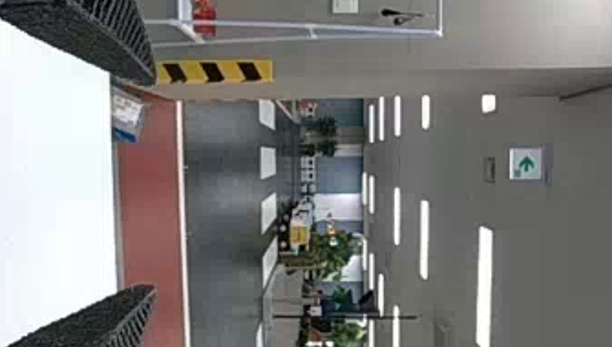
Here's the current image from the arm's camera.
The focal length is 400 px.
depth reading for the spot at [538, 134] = 3.00 meters
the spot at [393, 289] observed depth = 9.10 meters
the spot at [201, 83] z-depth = 2.03 meters
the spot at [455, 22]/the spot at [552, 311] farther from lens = the spot at [552, 311]
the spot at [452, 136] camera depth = 5.04 meters
